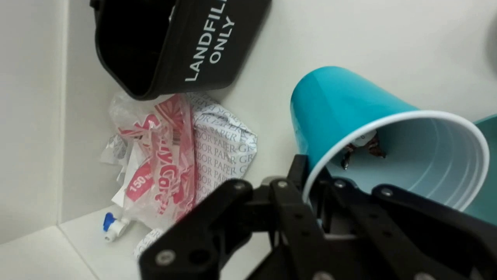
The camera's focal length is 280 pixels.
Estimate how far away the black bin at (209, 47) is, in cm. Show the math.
Physical size ≈ 20.6 cm
Edge pixels: (96, 50), (249, 50)
Size in pixels = 249 − 96 = 153 px
Depth = focal length × physical size ÷ size in pixels = 280 × 20.6 ÷ 153 = 37.7 cm
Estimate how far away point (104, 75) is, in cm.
55.5
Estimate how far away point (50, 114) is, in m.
0.53
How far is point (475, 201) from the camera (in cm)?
29.3
